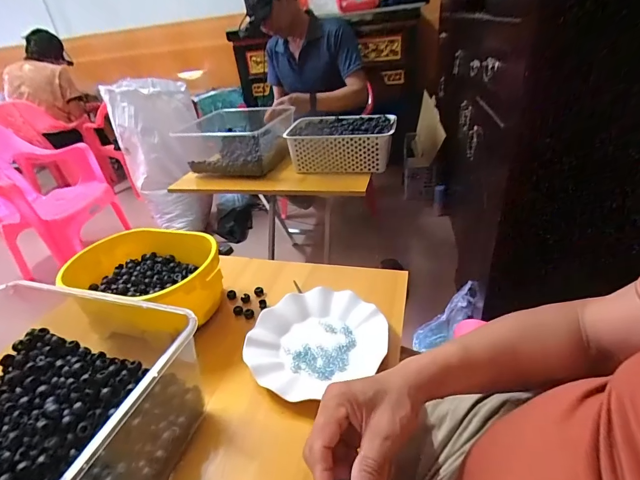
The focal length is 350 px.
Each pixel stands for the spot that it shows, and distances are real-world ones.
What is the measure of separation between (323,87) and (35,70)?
5.618 feet

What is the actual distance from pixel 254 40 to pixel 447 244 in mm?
1306

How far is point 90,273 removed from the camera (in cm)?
56.4

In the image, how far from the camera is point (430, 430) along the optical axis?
420 millimetres

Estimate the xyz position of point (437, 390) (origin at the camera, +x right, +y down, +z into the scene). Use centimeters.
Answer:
(11.4, 14.6, 34.0)

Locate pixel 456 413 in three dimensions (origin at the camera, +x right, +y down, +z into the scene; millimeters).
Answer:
(165, 209, 422)

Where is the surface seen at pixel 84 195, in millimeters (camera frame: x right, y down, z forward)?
(-1172, -221, 1740)

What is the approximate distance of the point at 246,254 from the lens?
1809 mm

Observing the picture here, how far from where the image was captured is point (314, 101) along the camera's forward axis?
53.23 inches

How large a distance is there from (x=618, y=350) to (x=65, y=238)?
5.939ft

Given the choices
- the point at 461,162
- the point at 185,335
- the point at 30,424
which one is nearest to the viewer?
the point at 185,335

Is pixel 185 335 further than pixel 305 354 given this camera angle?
No

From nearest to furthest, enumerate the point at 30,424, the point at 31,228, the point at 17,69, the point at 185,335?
the point at 185,335
the point at 30,424
the point at 31,228
the point at 17,69

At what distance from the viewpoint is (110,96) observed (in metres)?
1.529

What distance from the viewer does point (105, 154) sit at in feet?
8.185

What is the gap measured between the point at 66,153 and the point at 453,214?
1.900 meters

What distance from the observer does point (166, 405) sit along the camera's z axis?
0.381 meters

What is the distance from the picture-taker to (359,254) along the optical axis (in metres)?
1.706

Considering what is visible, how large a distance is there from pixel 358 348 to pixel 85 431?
0.322m

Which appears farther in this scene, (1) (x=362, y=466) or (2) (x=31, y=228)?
(2) (x=31, y=228)

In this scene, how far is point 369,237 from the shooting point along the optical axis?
1.651 meters

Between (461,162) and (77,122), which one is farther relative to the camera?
(77,122)

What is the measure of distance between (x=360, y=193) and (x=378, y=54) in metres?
1.242
